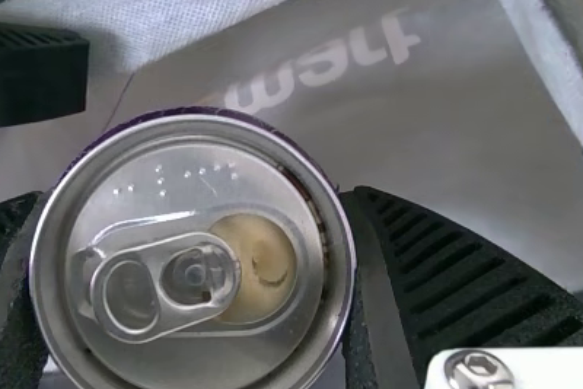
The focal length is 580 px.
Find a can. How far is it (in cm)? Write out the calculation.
Location: (193, 262)
Endpoints: (39, 323), (346, 221)
Apparent span = √((346 − 39)² + (323 − 221)²) = 324 px
Actual span ≈ 5.4 cm
Depth = focal length × actual span / apparent span = 580 × 5.4 / 324 = 9.7 cm
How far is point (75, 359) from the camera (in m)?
0.096
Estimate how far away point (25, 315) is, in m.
0.092
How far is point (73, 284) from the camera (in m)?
0.097
